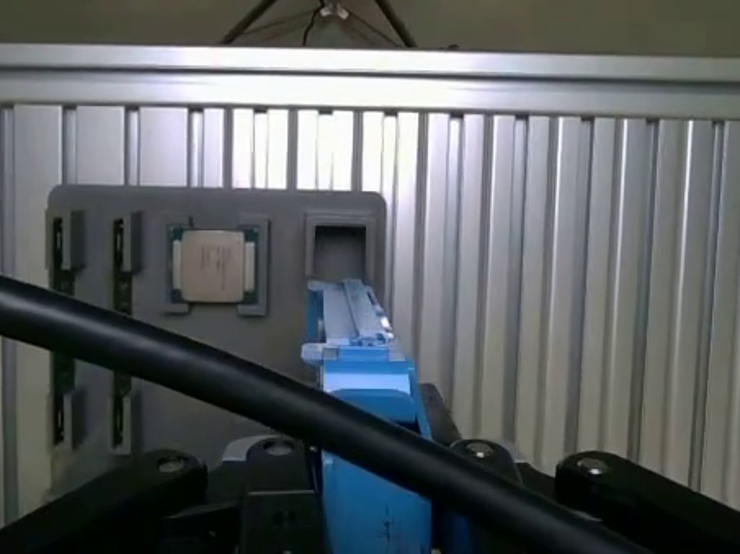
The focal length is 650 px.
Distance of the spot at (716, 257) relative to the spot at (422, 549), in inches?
Straight line: 14.6 in.
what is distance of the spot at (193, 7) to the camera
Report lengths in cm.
It's 115.7 cm away.
